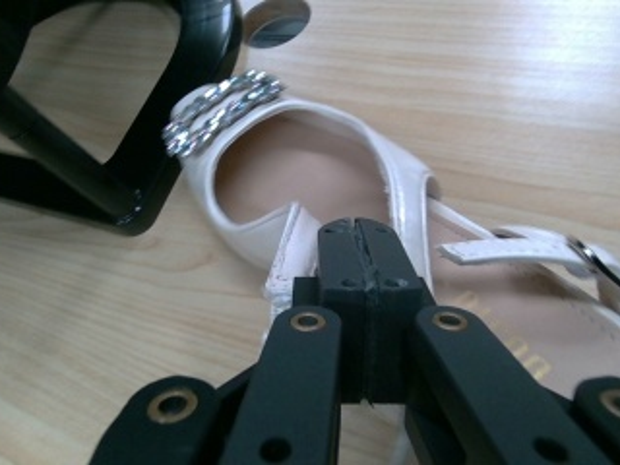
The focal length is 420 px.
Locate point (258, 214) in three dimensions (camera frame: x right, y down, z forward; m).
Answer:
(-0.024, -0.008, 0.195)

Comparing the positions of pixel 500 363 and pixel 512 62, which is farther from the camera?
pixel 512 62

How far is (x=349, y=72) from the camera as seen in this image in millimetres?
237

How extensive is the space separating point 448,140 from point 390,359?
14.6 cm

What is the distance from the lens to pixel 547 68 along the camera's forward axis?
20.4cm

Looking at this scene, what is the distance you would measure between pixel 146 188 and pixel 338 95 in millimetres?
114

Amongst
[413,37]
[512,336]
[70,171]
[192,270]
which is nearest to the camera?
[512,336]

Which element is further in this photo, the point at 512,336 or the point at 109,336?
the point at 109,336

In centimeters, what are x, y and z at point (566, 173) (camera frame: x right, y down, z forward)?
(11.1, -2.5, 17.8)

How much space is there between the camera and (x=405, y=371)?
0.081m

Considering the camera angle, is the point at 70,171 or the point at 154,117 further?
the point at 154,117

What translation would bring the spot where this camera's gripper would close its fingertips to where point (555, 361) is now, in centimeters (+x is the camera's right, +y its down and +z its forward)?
(6.8, 3.5, 2.2)

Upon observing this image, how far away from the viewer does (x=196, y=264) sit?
206 millimetres

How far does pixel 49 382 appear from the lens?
0.652 ft

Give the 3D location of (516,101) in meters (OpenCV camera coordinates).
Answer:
(0.100, -0.063, 0.200)

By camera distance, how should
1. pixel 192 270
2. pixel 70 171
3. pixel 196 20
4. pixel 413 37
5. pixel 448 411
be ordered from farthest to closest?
pixel 196 20, pixel 413 37, pixel 192 270, pixel 70 171, pixel 448 411

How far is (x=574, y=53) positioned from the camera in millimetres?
204

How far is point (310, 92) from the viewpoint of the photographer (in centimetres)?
23.8

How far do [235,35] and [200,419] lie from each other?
0.263m

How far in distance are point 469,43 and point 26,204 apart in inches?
10.42

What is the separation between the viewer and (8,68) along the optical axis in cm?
14.4

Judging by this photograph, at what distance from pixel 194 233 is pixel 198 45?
5.10 inches

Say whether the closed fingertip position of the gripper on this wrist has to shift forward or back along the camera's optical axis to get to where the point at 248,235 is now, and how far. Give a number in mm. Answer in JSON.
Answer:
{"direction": "forward", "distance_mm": 59}

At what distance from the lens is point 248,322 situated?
0.610 ft

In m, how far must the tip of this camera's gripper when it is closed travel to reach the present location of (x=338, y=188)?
0.084

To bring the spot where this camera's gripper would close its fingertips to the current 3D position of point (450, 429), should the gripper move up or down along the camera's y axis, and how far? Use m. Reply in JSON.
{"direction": "down", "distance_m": 0.025}

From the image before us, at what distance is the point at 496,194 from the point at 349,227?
8.9cm
